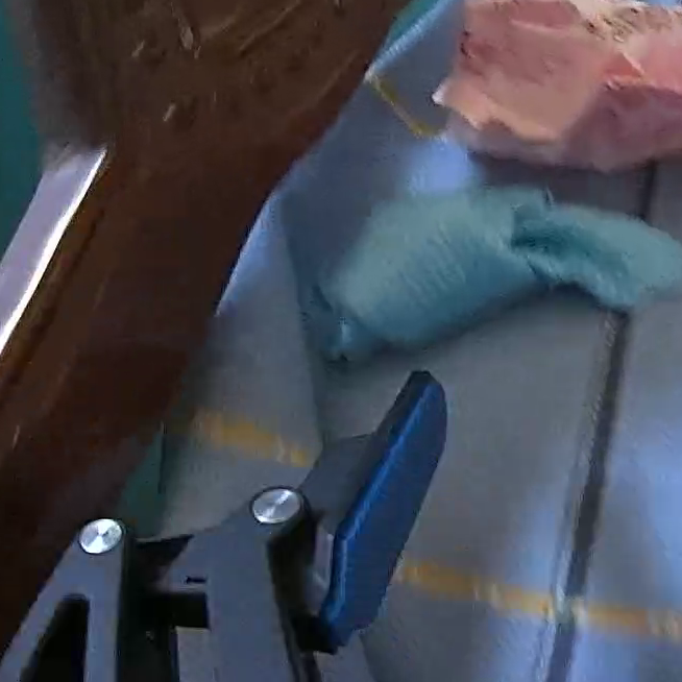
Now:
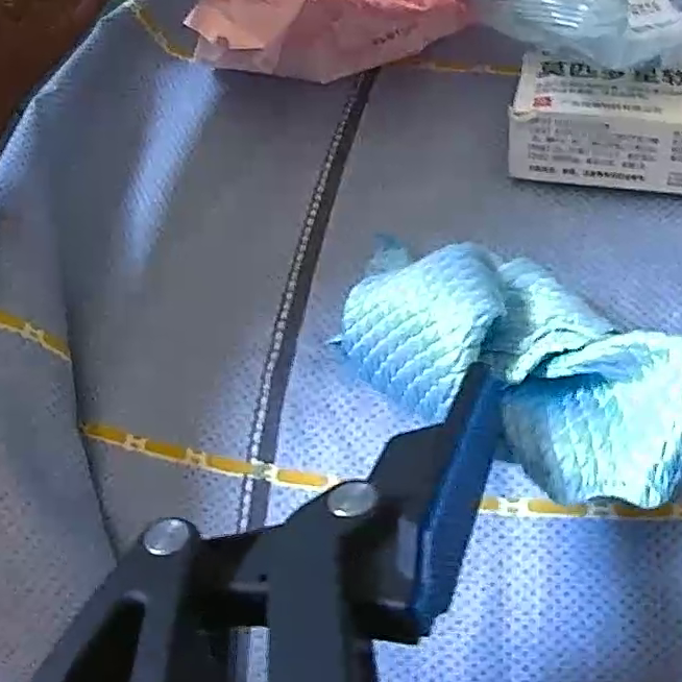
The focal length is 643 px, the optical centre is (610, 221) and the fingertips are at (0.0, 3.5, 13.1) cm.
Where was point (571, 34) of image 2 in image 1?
out of view
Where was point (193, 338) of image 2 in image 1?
[479, 457]
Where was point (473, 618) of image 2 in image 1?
out of view
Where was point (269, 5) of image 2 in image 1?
[546, 87]
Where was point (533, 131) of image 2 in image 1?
out of view
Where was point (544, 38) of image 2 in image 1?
out of view
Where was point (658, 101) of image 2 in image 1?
out of view
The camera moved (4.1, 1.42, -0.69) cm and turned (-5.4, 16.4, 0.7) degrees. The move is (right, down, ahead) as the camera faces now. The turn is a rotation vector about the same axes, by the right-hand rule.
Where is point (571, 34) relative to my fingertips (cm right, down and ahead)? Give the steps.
In image 1: out of view, so can't triangulate
Depth ≈ 17.7 cm
Right of the camera ≈ -1.1 cm
Down from the camera ≈ -5.3 cm
From the fingertips = (right, down, depth) - fingertips = (-1.1, -5.3, 17.7) - (0.0, 3.5, 13.1) = (-1.1, -8.8, 4.6) cm
Would closing now pinch that exact spot? no
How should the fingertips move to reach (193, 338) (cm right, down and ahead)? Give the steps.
In image 1: (479, 457)
Lens distortion: too large to triangulate
Depth ≈ 15.0 cm
Right of the camera ≈ -11.7 cm
Down from the camera ≈ 3.3 cm
From the fingertips = (right, down, depth) - fingertips = (-11.7, 3.3, 15.0) - (0.0, 3.5, 13.1) = (-11.7, -0.2, 1.9) cm
Would closing now pinch that exact spot? no
